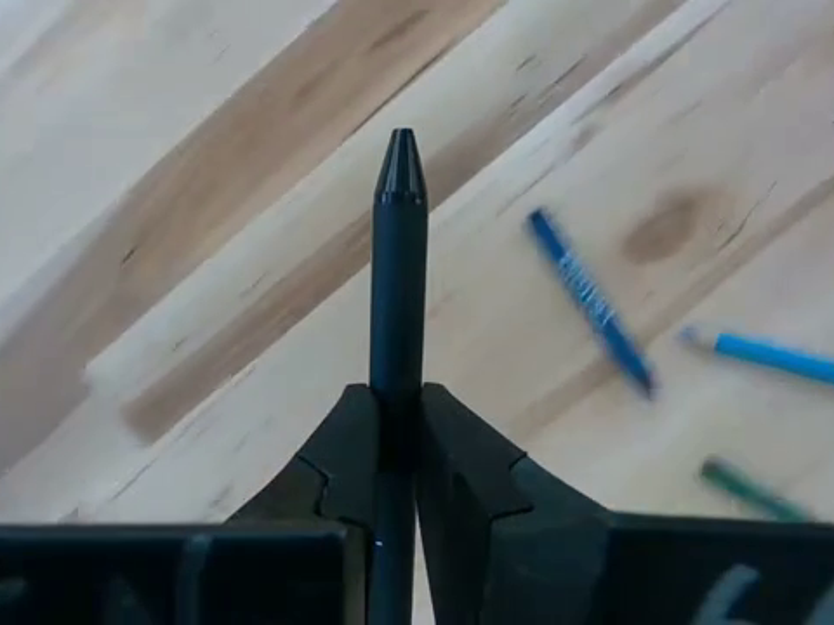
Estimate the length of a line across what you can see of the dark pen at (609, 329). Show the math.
Real size ~ 8.8 cm
Endpoints: (532, 214), (652, 392)
Size in pixels = sqrt((652 - 532)**2 + (392 - 214)**2) = 215 px
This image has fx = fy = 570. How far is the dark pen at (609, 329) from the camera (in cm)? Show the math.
Distance = focal length * real size / size in pixels = 570 * 8.8 / 215 = 23.3 cm
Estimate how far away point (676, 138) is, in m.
0.220
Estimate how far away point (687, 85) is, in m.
0.218
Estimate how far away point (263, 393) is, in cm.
23.8
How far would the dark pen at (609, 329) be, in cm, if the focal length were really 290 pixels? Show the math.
Distance = focal length * real size / size in pixels = 290 * 8.8 / 215 = 11.9 cm
